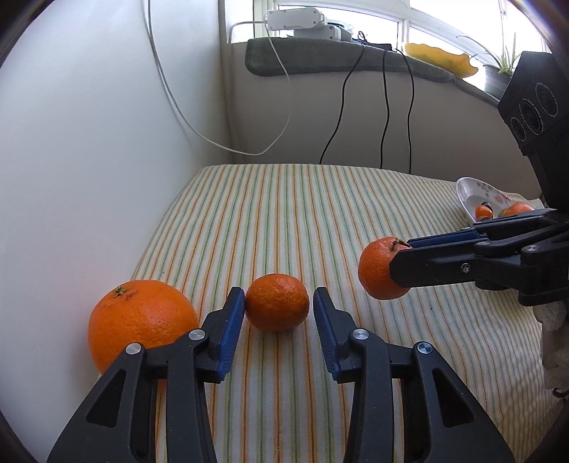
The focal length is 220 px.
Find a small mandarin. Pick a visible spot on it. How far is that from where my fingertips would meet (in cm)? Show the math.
Where the fingertips would meet: at (279, 294), depth: about 13.1 cm
Small mandarin: at (277, 306), depth: about 11.2 cm
Ahead = object depth - fingertip depth = 11.2 - 13.1 = -1.9 cm
Right of the fingertips: about -0.1 cm
Down from the fingertips: about 0.2 cm
Total distance = sqrt(ahead^2 + right^2 + down^2) = sqrt((-1.9)^2 + (-0.1)^2 + 0.2^2) = 1.9 cm
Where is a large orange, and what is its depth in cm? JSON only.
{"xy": [139, 321], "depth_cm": 8.3}
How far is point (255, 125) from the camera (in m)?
0.395
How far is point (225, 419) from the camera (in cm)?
8.8
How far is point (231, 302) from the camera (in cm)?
10.4
